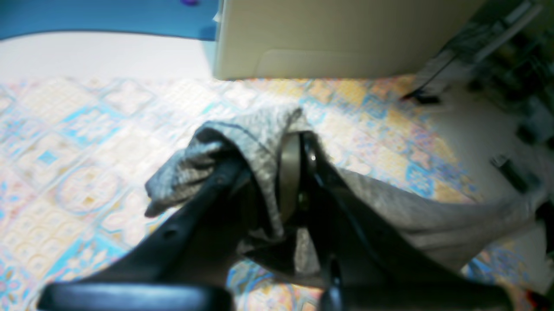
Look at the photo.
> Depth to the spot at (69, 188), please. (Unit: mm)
383 mm.
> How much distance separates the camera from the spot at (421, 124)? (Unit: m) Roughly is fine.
Looks like 0.77 m.
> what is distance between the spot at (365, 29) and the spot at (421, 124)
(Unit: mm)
About 367 mm, straight-line.
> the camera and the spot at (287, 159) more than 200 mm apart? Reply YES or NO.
NO
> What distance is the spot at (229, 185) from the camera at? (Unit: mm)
It's roughly 84 mm from the lens.
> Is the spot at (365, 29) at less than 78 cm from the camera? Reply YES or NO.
YES
